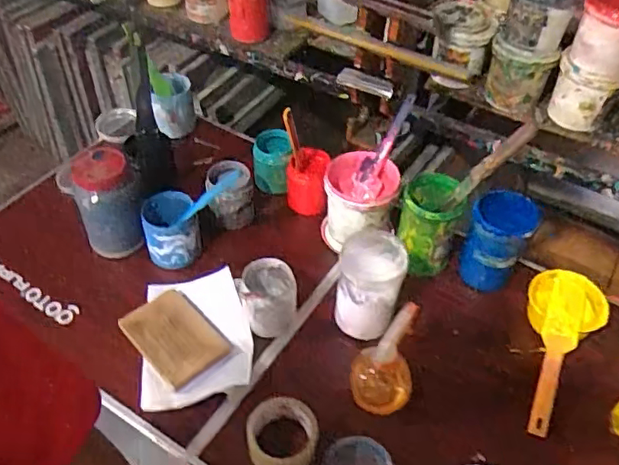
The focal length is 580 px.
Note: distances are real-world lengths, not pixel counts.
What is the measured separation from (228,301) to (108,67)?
865 mm

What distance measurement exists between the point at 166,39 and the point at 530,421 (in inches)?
46.97

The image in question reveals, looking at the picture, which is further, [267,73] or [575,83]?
[267,73]

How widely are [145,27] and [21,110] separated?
0.623 m

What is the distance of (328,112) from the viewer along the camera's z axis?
1.406 metres

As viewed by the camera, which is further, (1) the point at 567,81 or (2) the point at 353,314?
(1) the point at 567,81

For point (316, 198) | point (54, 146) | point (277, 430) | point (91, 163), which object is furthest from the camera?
point (54, 146)

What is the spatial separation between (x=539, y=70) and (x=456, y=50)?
0.160 m

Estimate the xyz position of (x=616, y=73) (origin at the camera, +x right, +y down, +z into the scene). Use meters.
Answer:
(0.547, -0.283, 1.036)

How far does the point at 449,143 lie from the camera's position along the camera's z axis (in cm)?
129.4

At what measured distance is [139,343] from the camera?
0.864 metres

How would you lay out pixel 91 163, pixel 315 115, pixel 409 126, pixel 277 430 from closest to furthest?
pixel 277 430
pixel 91 163
pixel 409 126
pixel 315 115

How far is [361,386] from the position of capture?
0.818m

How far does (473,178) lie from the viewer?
89.2 cm

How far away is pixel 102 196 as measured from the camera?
87.5 cm

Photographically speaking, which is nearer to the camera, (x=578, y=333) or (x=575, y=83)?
(x=578, y=333)

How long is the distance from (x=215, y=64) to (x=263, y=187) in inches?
18.58

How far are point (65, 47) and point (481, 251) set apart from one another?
1208 millimetres

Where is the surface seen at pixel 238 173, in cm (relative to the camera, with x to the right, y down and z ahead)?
(-12.0, -9.9, 98.5)

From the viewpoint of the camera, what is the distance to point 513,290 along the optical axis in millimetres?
976

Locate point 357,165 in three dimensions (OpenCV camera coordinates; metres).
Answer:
(0.083, -0.116, 1.003)

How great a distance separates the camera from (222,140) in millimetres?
1168

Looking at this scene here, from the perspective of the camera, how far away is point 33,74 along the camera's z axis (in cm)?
164.9
